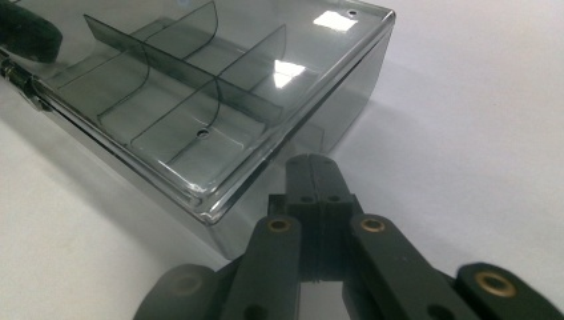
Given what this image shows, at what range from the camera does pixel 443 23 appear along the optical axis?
21.4 cm

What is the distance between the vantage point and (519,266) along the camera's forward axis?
0.109 meters

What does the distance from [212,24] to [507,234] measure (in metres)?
0.206

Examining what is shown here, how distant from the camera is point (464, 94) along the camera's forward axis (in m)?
0.168

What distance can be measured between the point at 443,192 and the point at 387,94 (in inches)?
2.65

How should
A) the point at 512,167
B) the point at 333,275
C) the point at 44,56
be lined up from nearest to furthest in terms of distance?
the point at 333,275 < the point at 512,167 < the point at 44,56

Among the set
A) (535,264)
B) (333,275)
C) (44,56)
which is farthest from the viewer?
(44,56)

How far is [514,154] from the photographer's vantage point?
14.1 cm

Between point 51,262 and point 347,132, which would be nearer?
point 51,262

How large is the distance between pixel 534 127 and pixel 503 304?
0.147 meters

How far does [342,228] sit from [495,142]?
121 mm

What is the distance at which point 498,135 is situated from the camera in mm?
148

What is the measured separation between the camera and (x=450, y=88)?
171mm

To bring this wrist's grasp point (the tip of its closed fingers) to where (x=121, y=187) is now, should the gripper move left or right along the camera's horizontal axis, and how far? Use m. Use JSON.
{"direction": "left", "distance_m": 0.084}

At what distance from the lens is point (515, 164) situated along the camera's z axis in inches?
5.39

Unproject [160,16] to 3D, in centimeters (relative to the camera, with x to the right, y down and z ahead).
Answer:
(-9.5, -11.2, 22.5)

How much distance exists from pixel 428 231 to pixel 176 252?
0.103 m

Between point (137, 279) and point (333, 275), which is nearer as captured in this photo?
point (333, 275)

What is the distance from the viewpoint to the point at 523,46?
0.194 meters

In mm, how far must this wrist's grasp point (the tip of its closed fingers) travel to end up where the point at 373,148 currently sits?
51

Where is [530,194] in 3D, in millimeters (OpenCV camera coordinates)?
(110, 15, 127)

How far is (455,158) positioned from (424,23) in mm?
128

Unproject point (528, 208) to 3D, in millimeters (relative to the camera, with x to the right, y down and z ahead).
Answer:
(106, 21, 123)

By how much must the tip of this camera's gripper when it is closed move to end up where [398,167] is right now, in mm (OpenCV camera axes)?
(47, -3, 25)

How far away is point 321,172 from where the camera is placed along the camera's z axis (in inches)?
3.46

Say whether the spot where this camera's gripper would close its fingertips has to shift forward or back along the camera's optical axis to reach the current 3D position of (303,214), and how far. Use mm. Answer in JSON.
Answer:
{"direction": "back", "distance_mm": 39}

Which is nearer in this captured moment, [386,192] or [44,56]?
[386,192]
